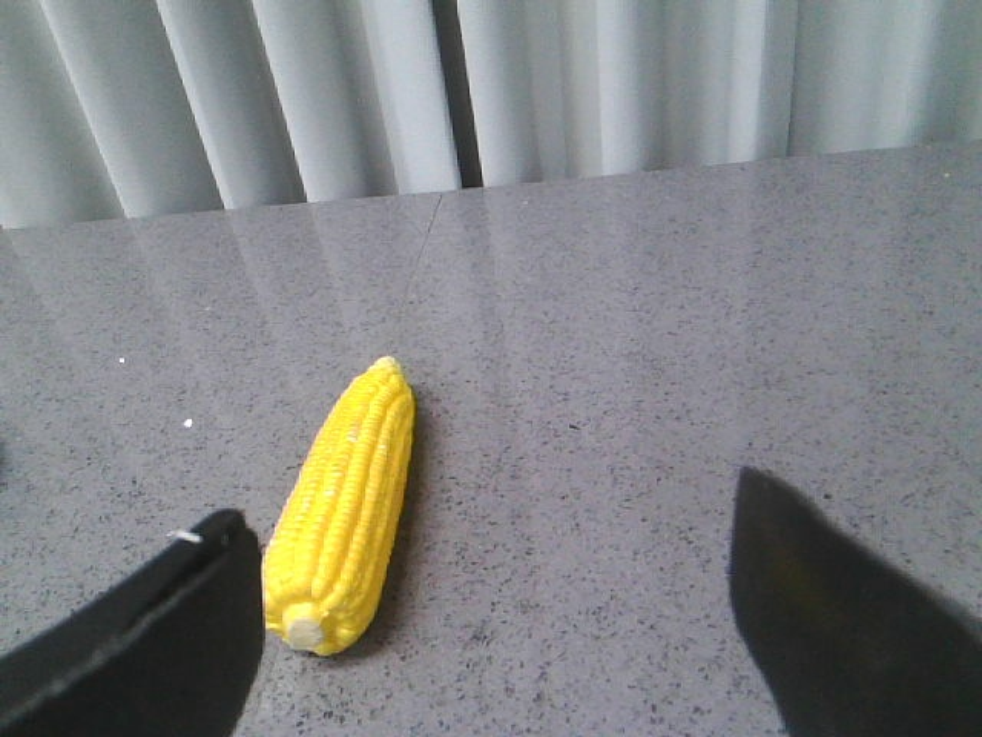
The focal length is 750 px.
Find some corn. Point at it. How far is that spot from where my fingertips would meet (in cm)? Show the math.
Where the fingertips would meet: pixel (505, 558), depth ≈ 11.7 cm
Corn: pixel (326, 561), depth ≈ 28.7 cm
Ahead = object depth − fingertip depth = 28.7 − 11.7 = 17.0 cm
Right of the fingertips ≈ -6.4 cm
Down from the fingertips ≈ 4.8 cm
Distance = √(ahead² + right² + down²) = √(17.0² + (-6.4)² + 4.8²) = 18.8 cm
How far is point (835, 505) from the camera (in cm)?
33.8
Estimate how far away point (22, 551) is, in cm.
37.7
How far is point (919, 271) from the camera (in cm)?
49.1
